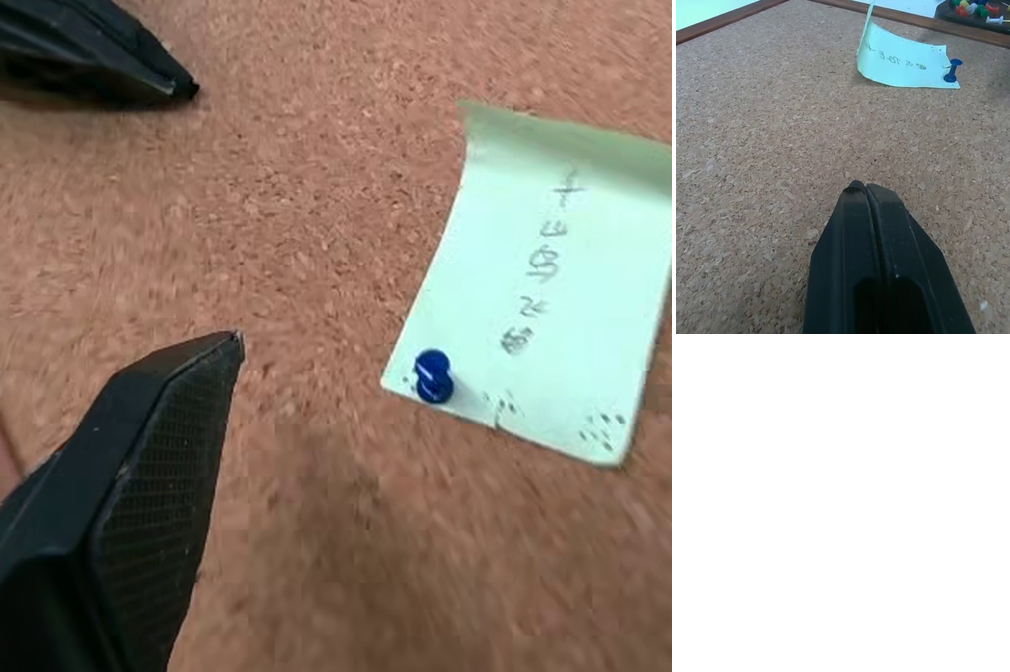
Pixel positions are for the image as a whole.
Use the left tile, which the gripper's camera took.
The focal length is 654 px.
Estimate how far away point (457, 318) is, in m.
0.144
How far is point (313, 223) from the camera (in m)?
0.158
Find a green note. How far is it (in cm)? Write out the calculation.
Location: (555, 280)
Endpoints: (439, 245), (662, 315)
Size in the image = √((662 − 439)² + (315 − 245)²) = 234 px
Physical size ≈ 5.2 cm
Depth = focal length × physical size / size in the image = 654 × 5.2 / 234 = 14.5 cm
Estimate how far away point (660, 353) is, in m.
0.140
